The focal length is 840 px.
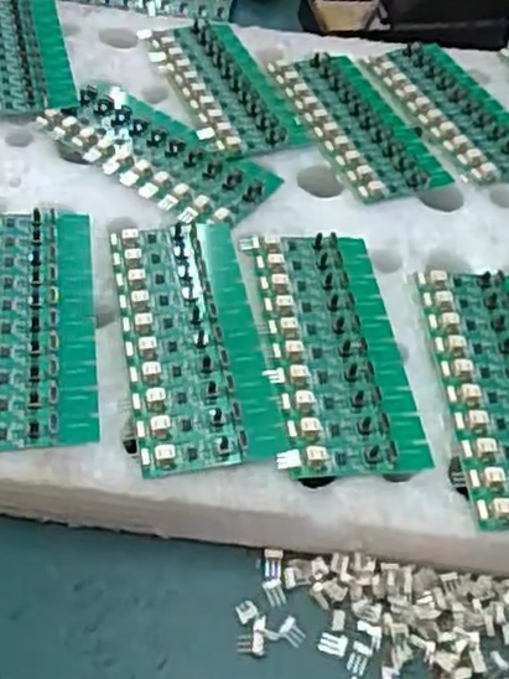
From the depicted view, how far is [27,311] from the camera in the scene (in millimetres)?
393

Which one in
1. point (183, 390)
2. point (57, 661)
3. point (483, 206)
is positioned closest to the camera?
point (57, 661)

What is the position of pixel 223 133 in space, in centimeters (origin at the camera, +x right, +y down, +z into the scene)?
(-1.8, -12.3, 48.8)

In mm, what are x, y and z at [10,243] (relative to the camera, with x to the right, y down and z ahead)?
(-123, -49, 416)

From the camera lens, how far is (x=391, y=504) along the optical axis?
35.8 centimetres

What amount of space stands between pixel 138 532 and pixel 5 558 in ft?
0.184

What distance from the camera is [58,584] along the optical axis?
356 mm

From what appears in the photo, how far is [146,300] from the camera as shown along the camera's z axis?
0.401 meters

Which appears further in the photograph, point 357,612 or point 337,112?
point 337,112

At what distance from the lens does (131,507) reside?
0.352 meters

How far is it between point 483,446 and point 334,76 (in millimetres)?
286

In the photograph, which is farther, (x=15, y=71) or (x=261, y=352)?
(x=15, y=71)

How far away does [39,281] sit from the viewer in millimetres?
401

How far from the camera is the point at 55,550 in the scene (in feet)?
1.198

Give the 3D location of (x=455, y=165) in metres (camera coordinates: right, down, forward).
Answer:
(0.119, -0.104, 0.496)

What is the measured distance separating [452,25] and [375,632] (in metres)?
0.451

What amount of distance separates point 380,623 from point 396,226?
0.208 m

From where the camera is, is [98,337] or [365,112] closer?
[98,337]

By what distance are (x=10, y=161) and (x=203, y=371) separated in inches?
7.04

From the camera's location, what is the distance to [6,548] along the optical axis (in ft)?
1.194

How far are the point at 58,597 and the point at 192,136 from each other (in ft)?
0.866

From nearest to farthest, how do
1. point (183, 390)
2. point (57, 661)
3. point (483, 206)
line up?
point (57, 661) → point (183, 390) → point (483, 206)

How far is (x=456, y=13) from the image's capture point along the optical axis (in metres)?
0.611
